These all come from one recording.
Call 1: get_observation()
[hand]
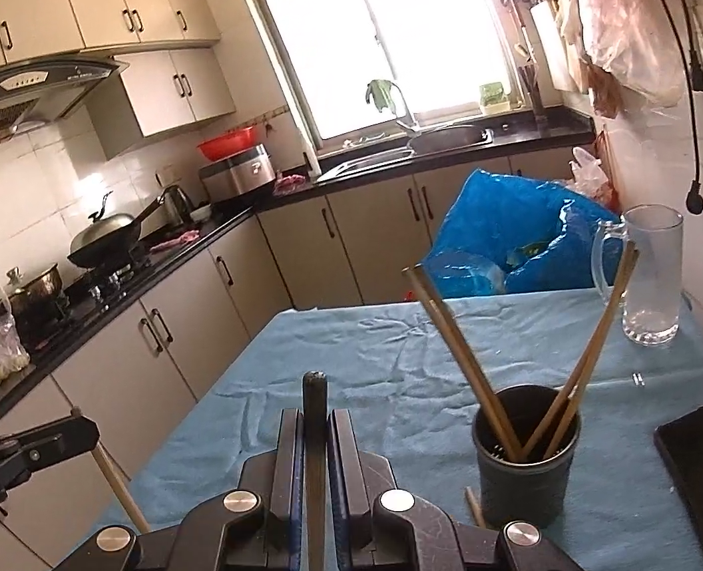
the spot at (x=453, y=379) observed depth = 46.7 cm.
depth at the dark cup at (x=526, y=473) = 22.9 cm.
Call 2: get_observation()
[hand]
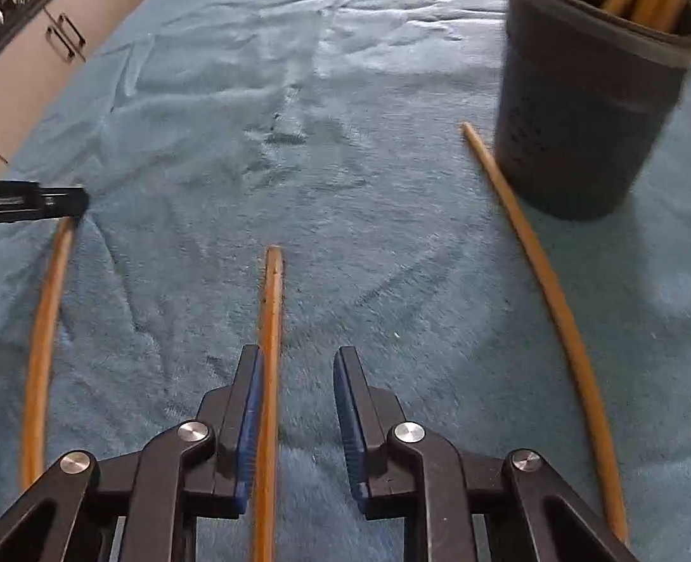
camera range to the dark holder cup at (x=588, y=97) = 9.5 cm.
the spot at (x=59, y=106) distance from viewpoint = 28.9 cm.
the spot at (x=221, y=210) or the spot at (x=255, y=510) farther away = The spot at (x=221, y=210).
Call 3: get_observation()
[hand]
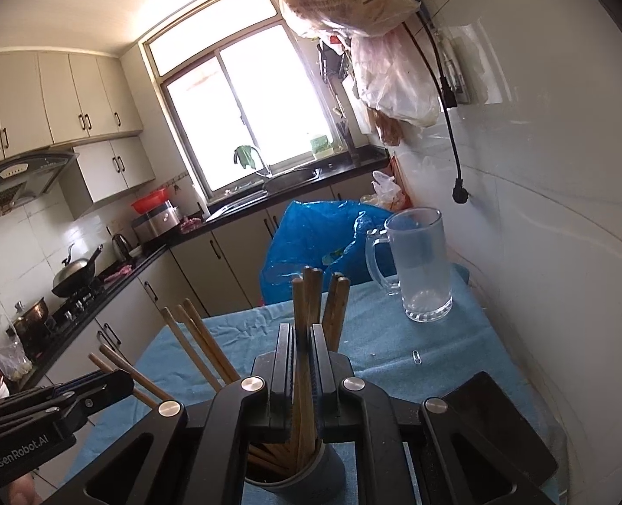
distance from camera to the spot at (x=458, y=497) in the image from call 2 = 5.7 cm.
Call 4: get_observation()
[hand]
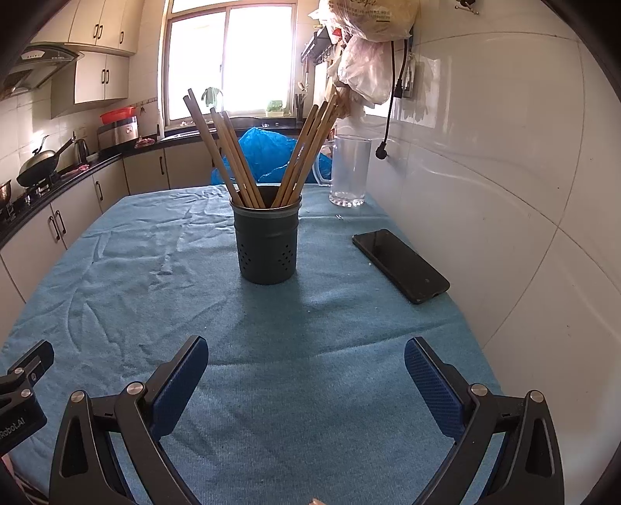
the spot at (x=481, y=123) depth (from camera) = 27.8 cm.
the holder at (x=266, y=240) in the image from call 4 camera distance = 25.0 cm.
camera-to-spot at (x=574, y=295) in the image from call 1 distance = 53.6 cm.
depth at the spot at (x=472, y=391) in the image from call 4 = 6.1 cm.
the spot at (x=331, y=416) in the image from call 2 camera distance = 14.0 cm.
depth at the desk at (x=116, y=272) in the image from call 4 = 28.1 cm.
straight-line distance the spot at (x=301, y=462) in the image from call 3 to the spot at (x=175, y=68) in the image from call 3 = 247.4 cm.
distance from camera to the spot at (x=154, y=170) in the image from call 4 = 126.9 cm.
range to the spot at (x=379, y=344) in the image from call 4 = 22.4 cm.
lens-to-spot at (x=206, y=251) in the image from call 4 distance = 33.5 cm.
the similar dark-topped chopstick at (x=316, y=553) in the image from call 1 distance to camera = 10.7 cm.
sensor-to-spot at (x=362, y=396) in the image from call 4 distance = 18.0 cm.
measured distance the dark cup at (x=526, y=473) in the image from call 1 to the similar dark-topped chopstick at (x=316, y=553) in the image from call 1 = 17.9 cm.
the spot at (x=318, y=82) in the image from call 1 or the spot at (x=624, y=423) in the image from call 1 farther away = The spot at (x=318, y=82) in the image from call 1.
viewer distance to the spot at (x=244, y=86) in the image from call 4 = 150.9 cm.
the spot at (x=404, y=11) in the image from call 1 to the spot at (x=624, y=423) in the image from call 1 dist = 202.7 cm.
